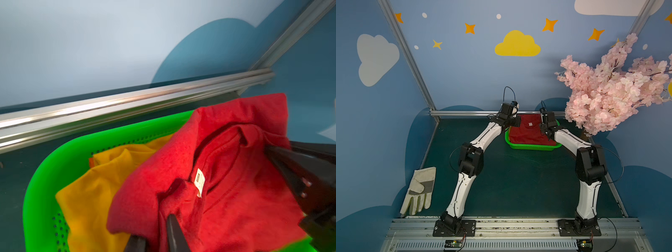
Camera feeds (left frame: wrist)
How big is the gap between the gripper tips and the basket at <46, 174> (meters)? 0.127 meters.
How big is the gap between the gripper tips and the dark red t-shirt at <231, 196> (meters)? 0.135 meters.
